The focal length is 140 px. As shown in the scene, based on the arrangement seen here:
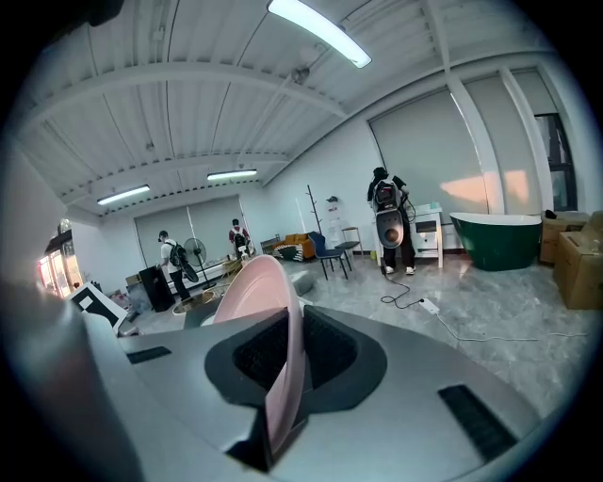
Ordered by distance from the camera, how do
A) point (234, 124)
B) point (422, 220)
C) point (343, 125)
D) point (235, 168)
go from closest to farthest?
1. point (422, 220)
2. point (234, 124)
3. point (343, 125)
4. point (235, 168)

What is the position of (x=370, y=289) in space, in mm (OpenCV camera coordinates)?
(885, 647, 1659)

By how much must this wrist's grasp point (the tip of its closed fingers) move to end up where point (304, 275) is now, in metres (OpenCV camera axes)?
(0.056, 0.467, 1.884)

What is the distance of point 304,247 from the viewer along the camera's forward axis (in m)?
3.332

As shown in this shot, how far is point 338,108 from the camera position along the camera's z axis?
1928 millimetres

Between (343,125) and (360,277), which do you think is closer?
(360,277)

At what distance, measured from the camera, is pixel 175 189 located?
10.298 ft

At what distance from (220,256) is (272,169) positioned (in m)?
3.235

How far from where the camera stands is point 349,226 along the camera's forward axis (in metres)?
2.965

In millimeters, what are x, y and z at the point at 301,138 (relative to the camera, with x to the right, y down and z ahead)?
(15, -2349, 2944)

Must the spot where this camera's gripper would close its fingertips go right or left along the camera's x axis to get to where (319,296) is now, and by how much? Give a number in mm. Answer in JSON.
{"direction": "right", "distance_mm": 261}

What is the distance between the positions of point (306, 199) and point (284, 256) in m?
1.738

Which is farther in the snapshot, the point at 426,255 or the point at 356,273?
the point at 356,273

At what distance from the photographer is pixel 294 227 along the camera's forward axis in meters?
4.455

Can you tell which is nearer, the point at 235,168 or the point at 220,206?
the point at 235,168

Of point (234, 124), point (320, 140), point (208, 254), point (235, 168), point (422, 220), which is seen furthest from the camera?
point (208, 254)

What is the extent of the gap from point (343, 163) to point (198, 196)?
4.150 m

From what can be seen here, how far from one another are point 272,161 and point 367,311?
3634mm

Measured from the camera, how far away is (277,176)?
4.428 metres

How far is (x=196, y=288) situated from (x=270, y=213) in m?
3.464

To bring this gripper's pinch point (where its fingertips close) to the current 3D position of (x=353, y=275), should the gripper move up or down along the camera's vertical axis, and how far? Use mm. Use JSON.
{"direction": "down", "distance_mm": 530}

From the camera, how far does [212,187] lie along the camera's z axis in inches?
155.14

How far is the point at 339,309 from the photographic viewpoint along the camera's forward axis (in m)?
1.492

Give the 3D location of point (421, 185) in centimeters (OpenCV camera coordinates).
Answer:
(196.6, -86.8, 184.6)

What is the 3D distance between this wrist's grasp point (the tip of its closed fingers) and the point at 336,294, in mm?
1882

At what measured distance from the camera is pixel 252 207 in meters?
4.701

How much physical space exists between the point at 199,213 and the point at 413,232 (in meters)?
5.179
